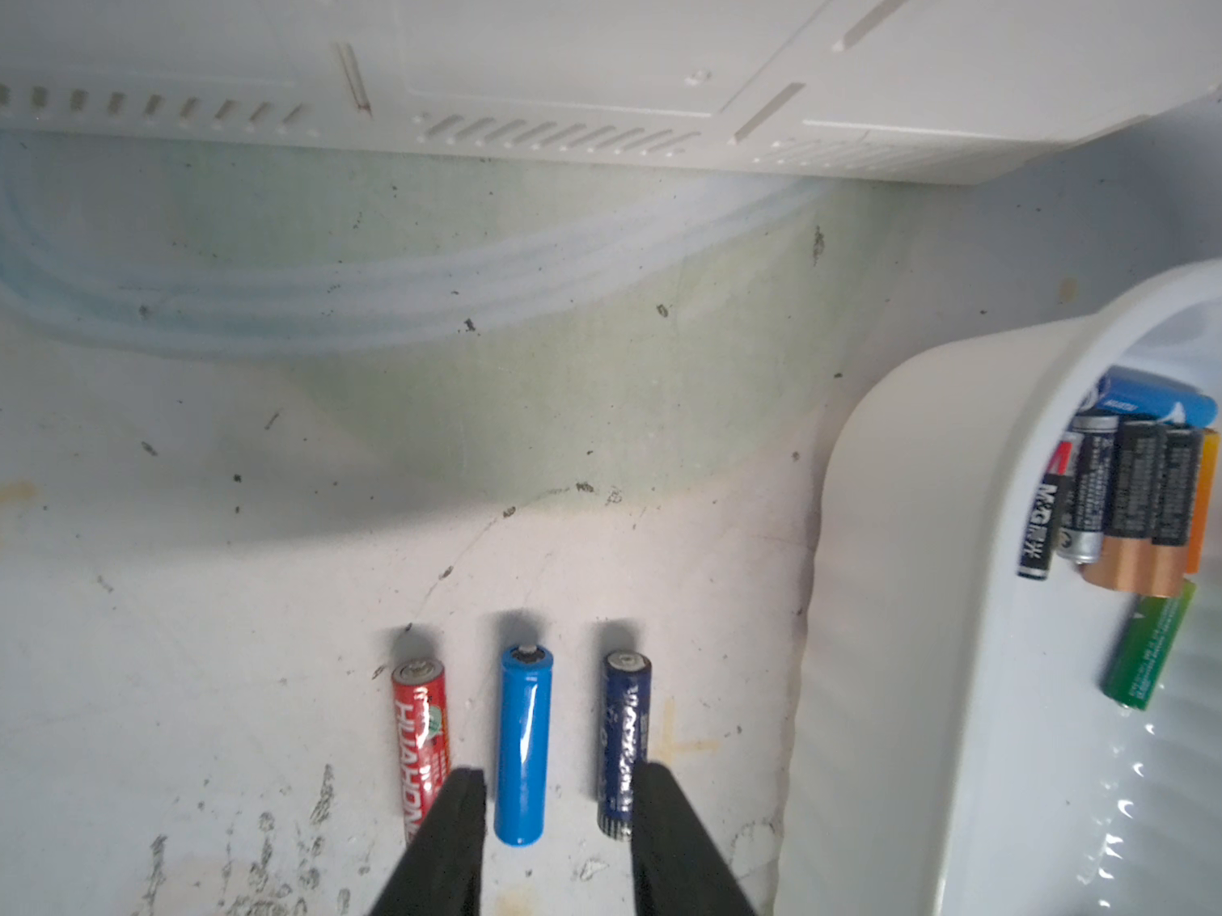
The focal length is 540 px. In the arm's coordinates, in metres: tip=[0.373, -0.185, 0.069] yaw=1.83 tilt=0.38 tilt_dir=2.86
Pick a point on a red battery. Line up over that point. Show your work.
Red battery: pixel (420, 675)
Going straight down, the gripper lands at: (519, 626)
Offset right in the picture ≈ -0.026 m
Offset up in the picture ≈ -0.007 m
Picture right, in the arm's axes = (cos(yaw), sin(yaw)) = (cos(1.83), sin(1.83)) = (-0.256, 0.967)
Picture up, in the arm's axes = (-sin(yaw), cos(yaw)) = (-0.967, -0.256)
Move = offset right × picture right + offset up × picture up = -0.026 × (-0.256, 0.967) + (-0.007) × (-0.967, -0.256) = (0.013, -0.023) m
New position = tip + move = (0.373, -0.185) + (0.013, -0.023) = (0.386, -0.208) m
Distance to move = √(0.013² + (-0.023)²) = 0.026 m
Already lined up (within 0.02 m)? 0.026 ≥ 0.02, so no
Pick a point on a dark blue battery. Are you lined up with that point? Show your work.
Dark blue battery: pixel (625, 715)
Going straight down, the gripper lands at: (519, 626)
Offset right in the picture ≈ 0.027 m
Offset up in the picture ≈ -0.022 m
Picture right, in the arm's axes = (cos(yaw), sin(yaw)) = (cos(1.83), sin(1.83)) = (-0.256, 0.967)
Picture up, in the arm's axes = (-sin(yaw), cos(yaw)) = (-0.967, -0.256)
Move = offset right × picture right + offset up × picture up = 0.027 × (-0.256, 0.967) + (-0.022) × (-0.967, -0.256) = (0.014, 0.032) m
New position = tip + move = (0.373, -0.185) + (0.014, 0.032) = (0.387, -0.153) m
Distance to move = √(0.014² + 0.032²) = 0.035 m
Lined up (within 0.02 m)? 0.035 ≥ 0.02, so no
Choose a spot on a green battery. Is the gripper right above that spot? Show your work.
Green battery: pixel (1159, 610)
Going straight down, the gripper lands at: (519, 626)
Offset right in the picture ≈ 0.205 m
Offset up in the picture ≈ -0.007 m, ignoring height (the point only appears above the landing spot because of the viewpoint)
Picture right, in the arm's axes = (cos(yaw), sin(yaw)) = (cos(1.83), sin(1.83)) = (-0.256, 0.967)
Picture up, in the arm's axes = (-sin(yaw), cos(yaw)) = (-0.967, -0.256)
Move = offset right × picture right + offset up × picture up = 0.205 × (-0.256, 0.967) + (-0.007) × (-0.967, -0.256) = (-0.046, 0.200) m
New position = tip + move = (0.373, -0.185) + (-0.046, 0.200) = (0.327, 0.015) m
Distance to move = √((-0.046)² + 0.200²) = 0.205 m
Lined up (within 0.02 m)? 0.205 ≥ 0.02, so no
